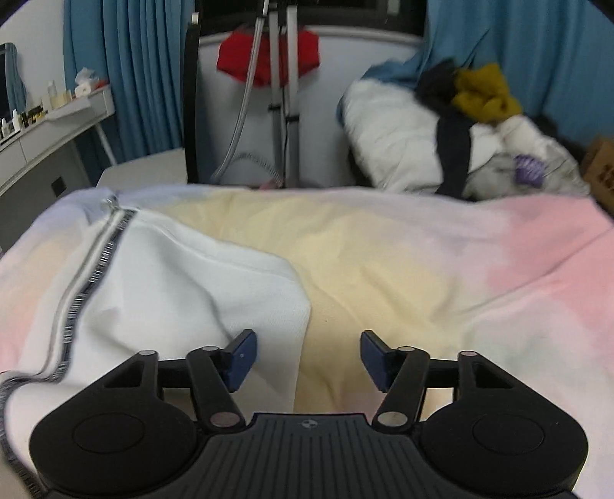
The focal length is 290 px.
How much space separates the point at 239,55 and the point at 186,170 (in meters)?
0.516

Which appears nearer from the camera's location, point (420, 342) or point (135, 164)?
point (420, 342)

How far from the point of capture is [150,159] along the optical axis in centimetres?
102.1

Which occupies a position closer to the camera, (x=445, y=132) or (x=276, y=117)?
(x=445, y=132)

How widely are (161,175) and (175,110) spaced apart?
0.540 metres

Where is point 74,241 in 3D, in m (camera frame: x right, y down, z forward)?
(-0.248, -0.025, 0.227)

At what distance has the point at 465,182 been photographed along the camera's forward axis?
0.654 m

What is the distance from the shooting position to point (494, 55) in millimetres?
795

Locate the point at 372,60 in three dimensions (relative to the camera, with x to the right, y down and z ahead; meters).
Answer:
(0.265, -0.877, 0.984)

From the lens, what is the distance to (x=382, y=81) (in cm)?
87.7

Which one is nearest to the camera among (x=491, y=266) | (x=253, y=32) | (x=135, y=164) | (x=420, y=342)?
(x=420, y=342)

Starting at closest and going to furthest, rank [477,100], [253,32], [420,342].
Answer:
[420,342]
[477,100]
[253,32]

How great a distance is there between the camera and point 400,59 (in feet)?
3.121

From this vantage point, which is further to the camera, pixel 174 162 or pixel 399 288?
pixel 174 162

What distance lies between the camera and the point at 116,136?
4.137 feet

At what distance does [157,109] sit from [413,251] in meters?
1.487

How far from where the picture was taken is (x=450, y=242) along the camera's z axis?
259 millimetres

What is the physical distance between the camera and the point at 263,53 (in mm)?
885

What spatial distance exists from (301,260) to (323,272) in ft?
0.071

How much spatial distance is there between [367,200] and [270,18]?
94.4cm

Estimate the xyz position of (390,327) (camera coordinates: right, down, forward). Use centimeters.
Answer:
(5.9, 4.6, 20.4)

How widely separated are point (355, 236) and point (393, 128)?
594mm

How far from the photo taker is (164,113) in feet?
3.910
